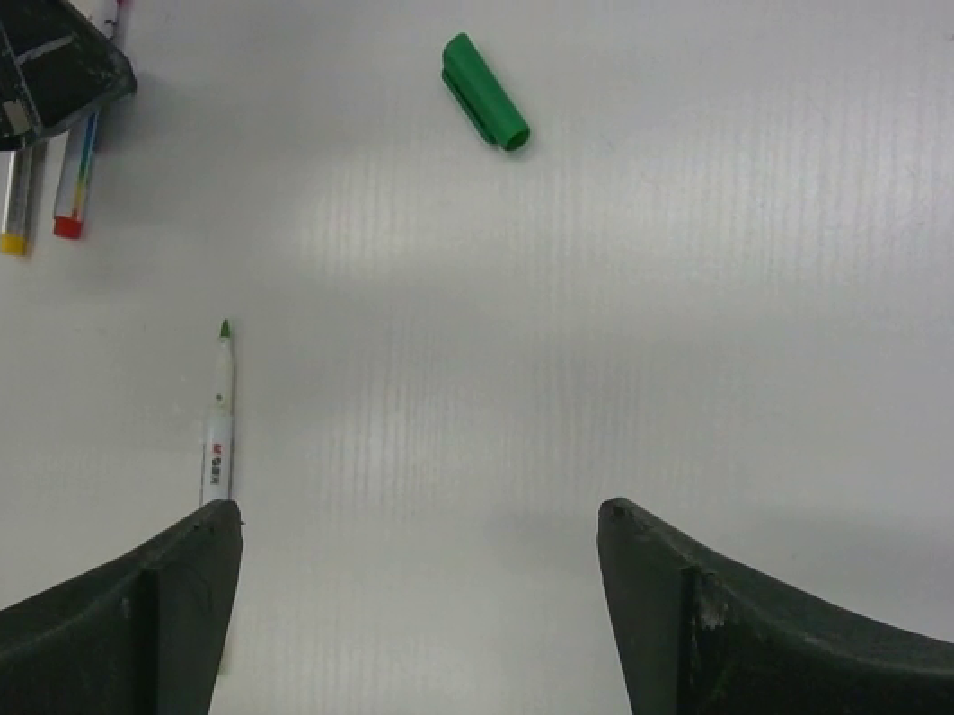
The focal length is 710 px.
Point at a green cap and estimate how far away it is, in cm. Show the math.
Pixel: (484, 90)
Endpoints: (446, 44), (517, 148)
Apparent span = √((517 - 446)² + (148 - 44)²) = 126 px
Actual span ≈ 4.3 cm
Depth = focal length · actual span / apparent span = 710 · 4.3 / 126 = 24.2 cm
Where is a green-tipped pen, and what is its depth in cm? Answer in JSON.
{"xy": [218, 441], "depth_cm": 26.2}
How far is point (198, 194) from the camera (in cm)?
27.7
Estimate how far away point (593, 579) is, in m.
0.223
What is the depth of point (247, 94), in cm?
27.1
